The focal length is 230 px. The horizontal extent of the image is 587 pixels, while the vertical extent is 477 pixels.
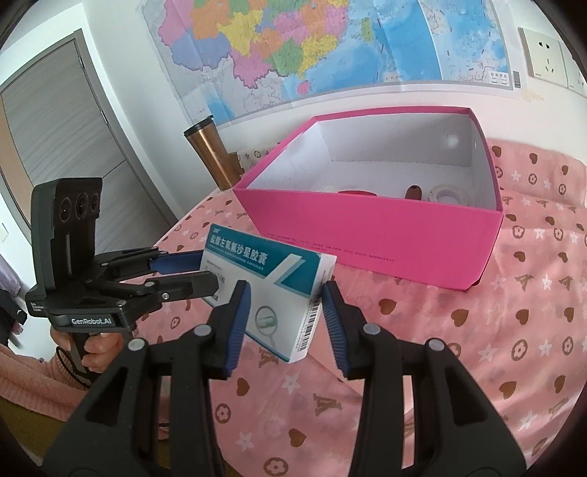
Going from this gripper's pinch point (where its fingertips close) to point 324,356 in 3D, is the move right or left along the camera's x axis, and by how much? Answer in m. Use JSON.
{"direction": "right", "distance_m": 0.035}

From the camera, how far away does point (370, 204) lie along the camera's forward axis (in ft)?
0.562

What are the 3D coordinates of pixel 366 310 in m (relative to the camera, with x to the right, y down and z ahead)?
(0.082, 0.080, 0.206)

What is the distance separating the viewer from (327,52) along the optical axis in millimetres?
314

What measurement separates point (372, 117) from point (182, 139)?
0.823m

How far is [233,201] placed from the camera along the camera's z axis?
508 millimetres

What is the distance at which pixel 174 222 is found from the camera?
1.454 m

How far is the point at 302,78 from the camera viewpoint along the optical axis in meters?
0.384

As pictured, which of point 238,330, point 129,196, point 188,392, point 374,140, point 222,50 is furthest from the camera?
point 129,196

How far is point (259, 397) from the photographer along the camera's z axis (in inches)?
6.69

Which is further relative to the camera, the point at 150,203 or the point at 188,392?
the point at 150,203

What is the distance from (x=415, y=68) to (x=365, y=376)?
1.327 ft

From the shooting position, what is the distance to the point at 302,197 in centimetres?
21.5

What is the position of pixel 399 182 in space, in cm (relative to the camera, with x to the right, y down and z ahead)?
(18.3, -7.7, 32.3)

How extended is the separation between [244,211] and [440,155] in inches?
15.23

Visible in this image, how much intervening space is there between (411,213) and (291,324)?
0.119 meters

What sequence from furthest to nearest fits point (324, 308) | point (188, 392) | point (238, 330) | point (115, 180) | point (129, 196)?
point (129, 196) > point (115, 180) > point (324, 308) > point (238, 330) > point (188, 392)

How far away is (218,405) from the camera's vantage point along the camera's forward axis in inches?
6.77

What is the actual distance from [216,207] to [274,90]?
30.5cm

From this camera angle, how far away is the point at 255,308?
130 millimetres

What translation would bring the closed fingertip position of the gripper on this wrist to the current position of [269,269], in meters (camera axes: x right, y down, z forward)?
(-0.010, -0.014, 0.002)

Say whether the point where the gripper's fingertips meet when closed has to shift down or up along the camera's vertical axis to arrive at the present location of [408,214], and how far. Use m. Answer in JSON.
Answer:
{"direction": "up", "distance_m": 0.048}

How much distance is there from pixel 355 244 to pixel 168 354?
7.69 inches

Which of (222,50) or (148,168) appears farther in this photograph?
(148,168)

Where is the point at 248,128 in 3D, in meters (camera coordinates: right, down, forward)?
(-0.101, -0.282, 0.579)

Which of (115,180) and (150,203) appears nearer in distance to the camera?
(115,180)

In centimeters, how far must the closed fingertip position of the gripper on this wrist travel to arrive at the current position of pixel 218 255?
6.8
